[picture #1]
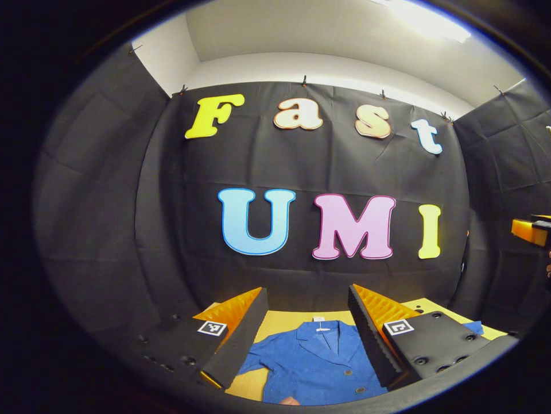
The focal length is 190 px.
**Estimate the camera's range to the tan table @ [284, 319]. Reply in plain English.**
That's 60.1 centimeters.

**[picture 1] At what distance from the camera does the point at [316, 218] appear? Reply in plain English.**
68.1 centimeters, roughly.

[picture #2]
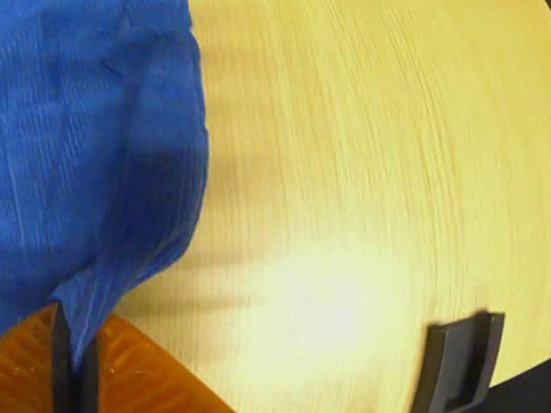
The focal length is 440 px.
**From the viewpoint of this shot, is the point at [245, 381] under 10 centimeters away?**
No.

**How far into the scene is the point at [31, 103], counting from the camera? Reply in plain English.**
About 20.9 centimeters.

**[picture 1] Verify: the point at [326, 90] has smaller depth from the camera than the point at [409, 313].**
No.

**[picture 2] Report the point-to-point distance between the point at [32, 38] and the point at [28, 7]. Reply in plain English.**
3.4 centimeters or so.

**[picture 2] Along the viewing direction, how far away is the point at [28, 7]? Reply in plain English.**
The depth is 22.2 centimeters.

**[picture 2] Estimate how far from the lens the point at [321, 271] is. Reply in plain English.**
That's 24.2 centimeters.

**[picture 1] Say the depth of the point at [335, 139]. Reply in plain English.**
65.9 centimeters, roughly.

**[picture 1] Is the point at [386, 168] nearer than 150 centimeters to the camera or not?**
Yes.

